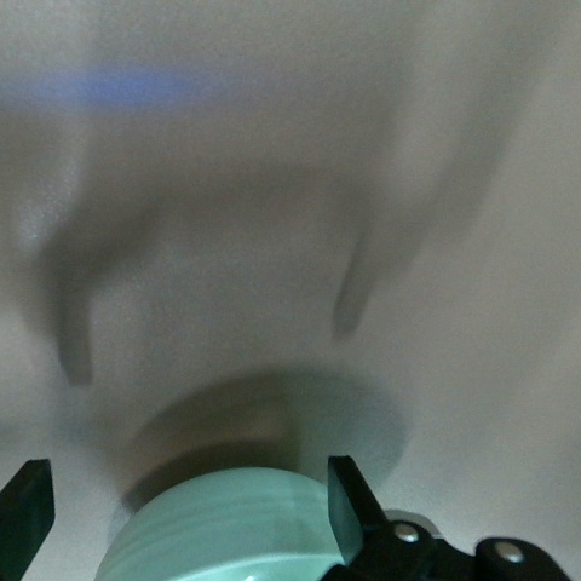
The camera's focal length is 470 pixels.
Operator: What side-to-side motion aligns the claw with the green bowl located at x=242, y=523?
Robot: 17 millimeters right
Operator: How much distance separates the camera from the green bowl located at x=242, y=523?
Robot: 159 millimeters
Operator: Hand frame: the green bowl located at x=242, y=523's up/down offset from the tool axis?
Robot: 19 millimeters down
